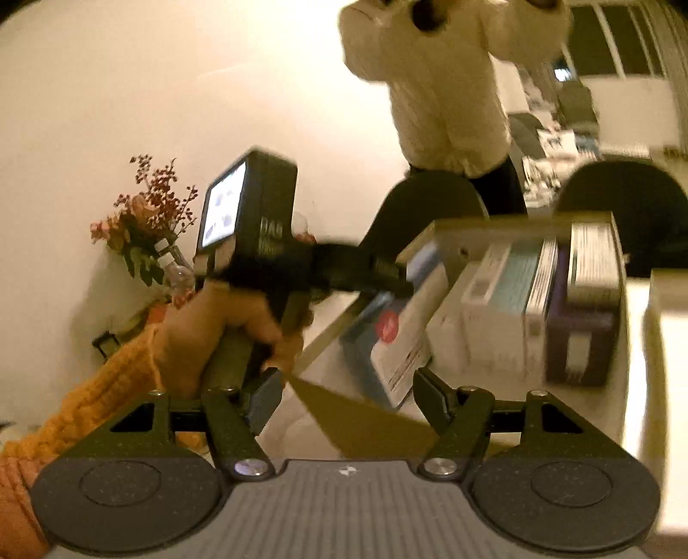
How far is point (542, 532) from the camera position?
32 millimetres

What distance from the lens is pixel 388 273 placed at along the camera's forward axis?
0.781 feet

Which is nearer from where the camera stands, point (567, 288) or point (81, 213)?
point (567, 288)

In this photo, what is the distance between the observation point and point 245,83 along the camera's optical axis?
822 millimetres

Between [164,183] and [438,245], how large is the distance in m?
0.604

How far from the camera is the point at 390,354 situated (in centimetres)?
31.0

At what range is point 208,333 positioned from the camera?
0.177 metres

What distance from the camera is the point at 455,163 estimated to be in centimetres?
78.1

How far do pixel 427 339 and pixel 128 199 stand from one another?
2.212ft

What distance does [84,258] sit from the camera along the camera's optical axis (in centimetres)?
59.0

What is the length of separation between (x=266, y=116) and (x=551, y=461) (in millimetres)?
1076

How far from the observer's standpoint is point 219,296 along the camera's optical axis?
18.1 cm

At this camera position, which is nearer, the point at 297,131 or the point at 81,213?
the point at 81,213

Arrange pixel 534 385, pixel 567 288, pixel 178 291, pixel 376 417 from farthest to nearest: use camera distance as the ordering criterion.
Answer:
pixel 178 291, pixel 534 385, pixel 567 288, pixel 376 417

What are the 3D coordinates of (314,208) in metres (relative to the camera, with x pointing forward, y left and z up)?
(1.064, 0.100, 0.290)

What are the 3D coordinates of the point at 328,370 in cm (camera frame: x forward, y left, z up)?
(28.8, 1.4, -6.9)

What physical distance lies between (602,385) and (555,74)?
4.696 meters

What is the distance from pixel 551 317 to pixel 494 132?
664 millimetres

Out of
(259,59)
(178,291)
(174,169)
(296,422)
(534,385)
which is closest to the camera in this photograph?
(534,385)

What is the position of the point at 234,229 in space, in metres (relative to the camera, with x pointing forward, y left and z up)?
(0.171, 0.061, 0.036)

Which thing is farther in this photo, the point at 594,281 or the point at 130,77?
the point at 130,77

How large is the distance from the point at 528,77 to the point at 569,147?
5.690 feet

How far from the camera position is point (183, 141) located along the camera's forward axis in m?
0.729
